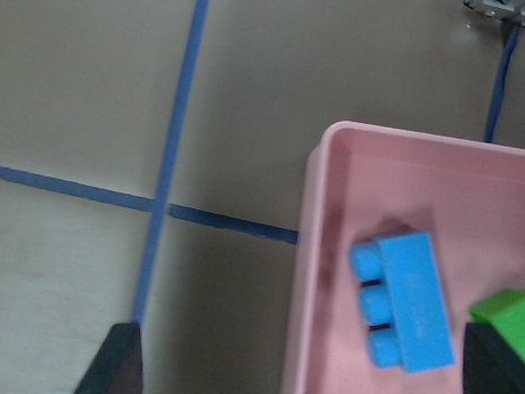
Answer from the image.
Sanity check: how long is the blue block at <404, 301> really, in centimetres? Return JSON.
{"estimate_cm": 9.9}
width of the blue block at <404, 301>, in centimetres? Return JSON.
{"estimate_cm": 6.1}
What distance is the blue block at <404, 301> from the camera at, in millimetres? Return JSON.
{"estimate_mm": 392}
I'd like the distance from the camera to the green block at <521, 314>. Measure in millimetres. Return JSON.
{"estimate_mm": 395}
